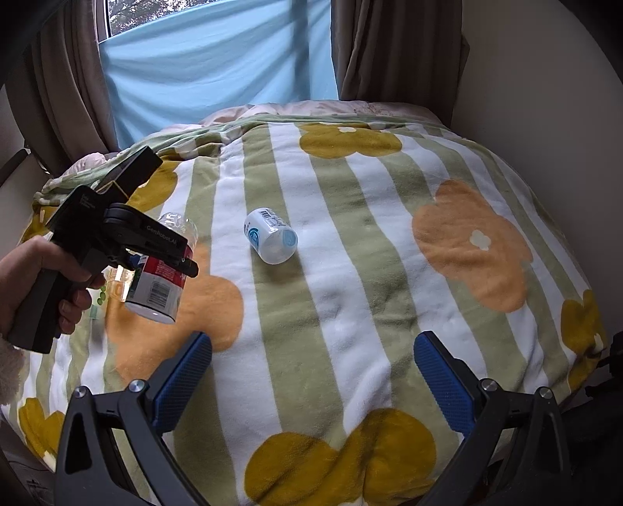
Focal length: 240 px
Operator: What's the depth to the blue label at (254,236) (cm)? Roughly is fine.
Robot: 33 cm
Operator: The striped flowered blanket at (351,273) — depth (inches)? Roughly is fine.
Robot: 13 in
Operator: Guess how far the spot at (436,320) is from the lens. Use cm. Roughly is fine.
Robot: 30 cm
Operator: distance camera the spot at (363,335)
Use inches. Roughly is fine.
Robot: 11 in
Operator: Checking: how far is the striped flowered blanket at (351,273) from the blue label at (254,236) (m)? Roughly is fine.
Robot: 0.15 m
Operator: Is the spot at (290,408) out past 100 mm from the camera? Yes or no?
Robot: yes
